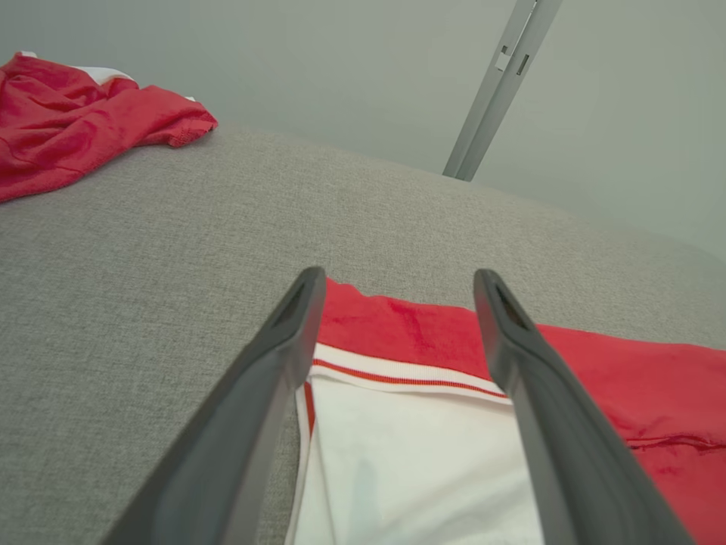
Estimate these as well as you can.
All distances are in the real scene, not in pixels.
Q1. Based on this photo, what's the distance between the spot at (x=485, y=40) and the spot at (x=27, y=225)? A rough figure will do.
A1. They're about 26 inches apart.

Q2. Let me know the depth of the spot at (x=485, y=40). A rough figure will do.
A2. 24 inches from the camera.

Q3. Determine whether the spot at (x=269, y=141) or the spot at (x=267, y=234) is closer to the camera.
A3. That would be the spot at (x=267, y=234).

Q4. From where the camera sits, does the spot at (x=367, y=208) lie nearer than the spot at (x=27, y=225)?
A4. Nope.

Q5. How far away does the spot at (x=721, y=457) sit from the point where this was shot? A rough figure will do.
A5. Depth: 8 inches.

